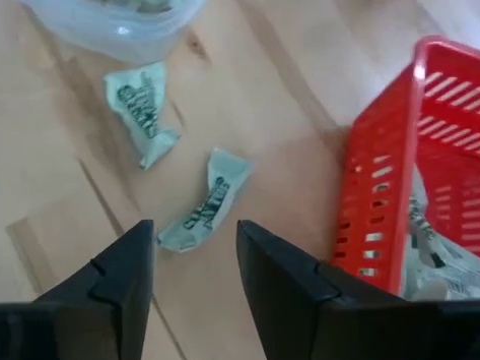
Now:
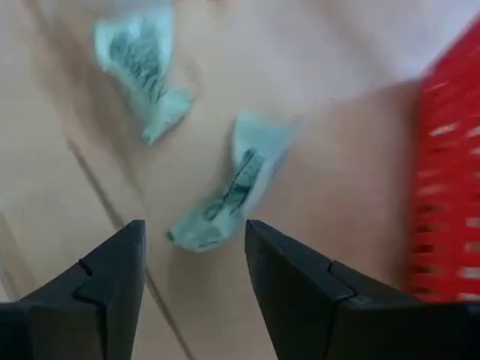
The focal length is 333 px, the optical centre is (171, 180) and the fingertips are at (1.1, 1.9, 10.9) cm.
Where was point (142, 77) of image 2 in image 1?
[141, 119]
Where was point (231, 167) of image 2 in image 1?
[205, 190]
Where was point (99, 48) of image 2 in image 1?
[109, 95]
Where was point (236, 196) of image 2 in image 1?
[209, 212]
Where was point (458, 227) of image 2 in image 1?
[362, 240]
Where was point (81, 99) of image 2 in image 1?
[92, 132]
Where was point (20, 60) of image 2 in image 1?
[43, 100]
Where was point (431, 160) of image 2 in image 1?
[352, 188]
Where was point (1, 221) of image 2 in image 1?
[26, 224]
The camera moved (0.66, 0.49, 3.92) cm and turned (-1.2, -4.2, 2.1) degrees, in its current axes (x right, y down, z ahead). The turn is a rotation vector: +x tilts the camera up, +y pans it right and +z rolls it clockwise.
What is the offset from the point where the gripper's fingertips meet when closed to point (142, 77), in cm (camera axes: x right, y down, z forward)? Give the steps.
In image 1: (141, 119)
Lens distortion: small
With the camera's turn undone = (141, 119) rotated by (1.2, 4.2, -2.1) degrees = (163, 113)
Parallax in y = 113 - 77 = 36 px
Pixels from centre = 113 - 180 = -67 px
Depth = (focal length * move down - pixels from centre * move ahead) / parallax = (333 * 0.49 - (-67) * 3.92) / 36 = (163.17 - (-262.64)) / 36 = 425.81 / 36 = 11.8 cm
Right of the camera = (x - centre x) * depth / focal length = (142 - 171) * 11.8 / 333 = -1.0 cm
Down from the camera = (y - centre y) * depth / focal length = (77 - 180) * 11.8 / 333 = -3.6 cm
From the fingertips = (right, down, depth) - fingertips = (-1.0, -3.6, 11.8) - (1.1, 1.9, 10.9) = (-2.1, -5.5, 0.9) cm
Between the fingers? no
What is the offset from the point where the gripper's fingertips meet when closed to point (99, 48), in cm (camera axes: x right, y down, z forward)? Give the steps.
In image 1: (109, 95)
Lens distortion: small
With the camera's turn undone = (109, 95) rotated by (1.2, 4.2, -2.1) degrees = (131, 90)
Parallax in y = 90 - 48 = 42 px
Pixels from centre = 90 - 180 = -90 px
Depth = (focal length * move down - pixels from centre * move ahead) / parallax = (333 * 0.49 - (-90) * 3.92) / 42 = (163.17 - (-352.8)) / 42 = 515.97 / 42 = 12.3 cm
Right of the camera = (x - centre x) * depth / focal length = (99 - 171) * 12.3 / 333 = -2.7 cm
Down from the camera = (y - centre y) * depth / focal length = (48 - 180) * 12.3 / 333 = -4.9 cm
From the fingertips = (right, down, depth) - fingertips = (-2.7, -4.9, 12.3) - (1.1, 1.9, 10.9) = (-3.8, -6.8, 1.4) cm
Between the fingers? no
